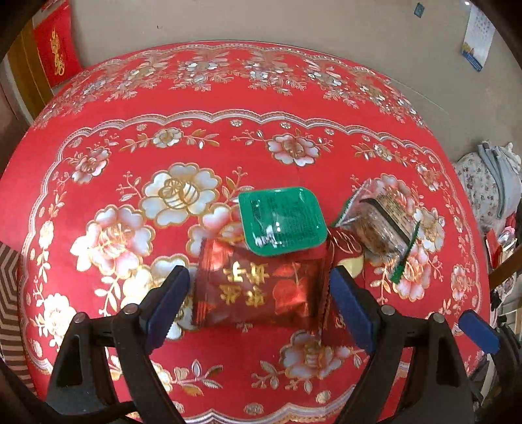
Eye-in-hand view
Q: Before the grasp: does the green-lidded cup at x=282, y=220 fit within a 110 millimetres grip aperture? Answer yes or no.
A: yes
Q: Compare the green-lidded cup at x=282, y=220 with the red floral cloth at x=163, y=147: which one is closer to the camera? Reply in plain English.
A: It's the green-lidded cup.
